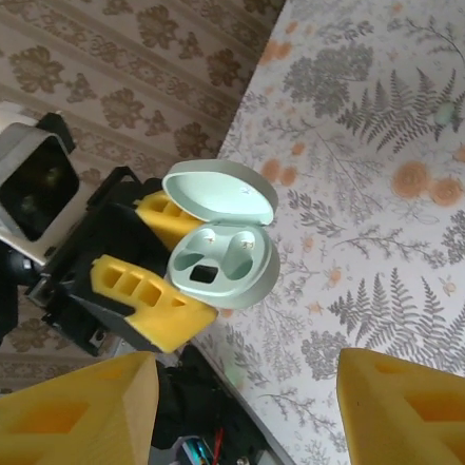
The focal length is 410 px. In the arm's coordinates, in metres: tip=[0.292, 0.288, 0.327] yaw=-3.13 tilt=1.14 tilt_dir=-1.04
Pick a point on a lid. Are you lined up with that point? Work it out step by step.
Lid: pixel (214, 190)
Spot straight below the gripper: right of the picture
Offset right in the picture ≈ -0.059 m
Offset up in the picture ≈ 0.086 m
Picture right, in the arm's axes = (cos(yaw), sin(yaw)) = (cos(-3.13), sin(-3.13)) = (-1.000, -0.012)
Picture up, in the arm's axes = (-sin(yaw), cos(yaw)) = (0.012, -1.000)
Move = offset right × picture right + offset up × picture up = -0.059 × (-1.000, -0.012) + 0.086 × (0.012, -1.000) = (0.060, -0.085) m
New position = tip + move = (0.292, 0.288) + (0.060, -0.085) = (0.352, 0.203) m
Distance to move = √(0.060² + (-0.085)²) = 0.104 m
Lined up (within 0.02 m)? 0.104 ≥ 0.02, so no
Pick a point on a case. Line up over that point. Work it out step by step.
Case: pixel (224, 264)
Spot straight below the gripper: right of the picture
Offset right in the picture ≈ -0.062 m
Offset up in the picture ≈ 0.052 m
Picture right, in the arm's axes = (cos(yaw), sin(yaw)) = (cos(-3.13), sin(-3.13)) = (-1.000, -0.012)
Picture up, in the arm's axes = (-sin(yaw), cos(yaw)) = (0.012, -1.000)
Move = offset right × picture right + offset up × picture up = -0.062 × (-1.000, -0.012) + 0.052 × (0.012, -1.000) = (0.063, -0.051) m
New position = tip + move = (0.292, 0.288) + (0.063, -0.051) = (0.355, 0.237) m
Distance to move = √(0.063² + (-0.051)²) = 0.081 m
Already lined up (within 0.02 m)? 0.081 ≥ 0.02, so no
